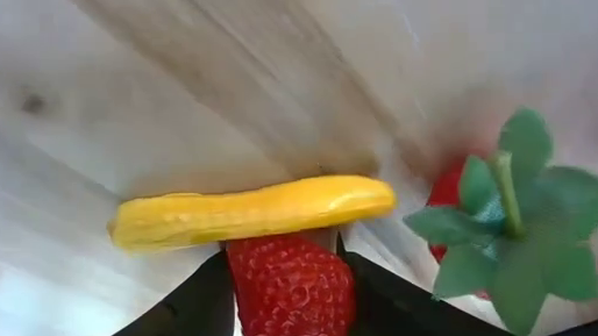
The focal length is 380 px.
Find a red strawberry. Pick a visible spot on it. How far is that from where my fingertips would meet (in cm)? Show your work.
Where the fingertips would meet: at (298, 268), depth ≈ 10.9 cm
Red strawberry: at (294, 293), depth ≈ 8.1 cm
Forward = object depth - fingertip depth = 8.1 - 10.9 = -2.8 cm
Right of the fingertips ≈ -0.3 cm
Down from the fingertips ≈ 0.1 cm
Straight-line distance = √(forward² + right² + down²) = √((-2.8)² + (-0.3)² + 0.1²) = 2.8 cm
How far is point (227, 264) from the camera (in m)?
0.095
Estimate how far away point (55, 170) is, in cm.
8.4
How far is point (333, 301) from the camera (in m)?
0.084
